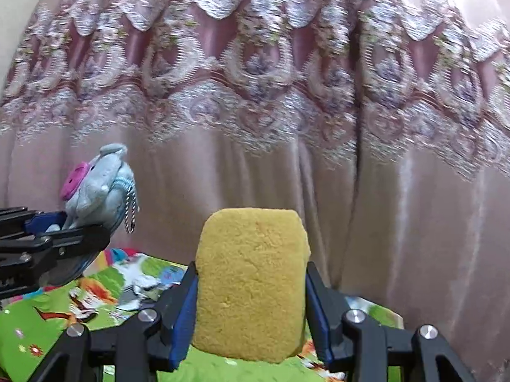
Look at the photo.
Prompt: How far does the camera sit from the yellow sponge? Reply in plain English.
Response: Seen from the camera, the yellow sponge lies at a depth of 9.6 cm.

Prompt: will need to grip the yellow sponge, how wide is it
Reply in plain English.
Response: The yellow sponge measures 4.3 cm across.

Prompt: Please tell me the depth of the plush toy as seen from the camera. Reply in plain English.
Response: Along the camera's viewing axis, the plush toy is 13.7 cm out.

Prompt: In the actual world, the plush toy near x=95, y=191 is how far from the yellow sponge near x=251, y=282? Reply in plain English.
Response: Measured in 3D, the distance from the plush toy to the yellow sponge is 11.2 cm.

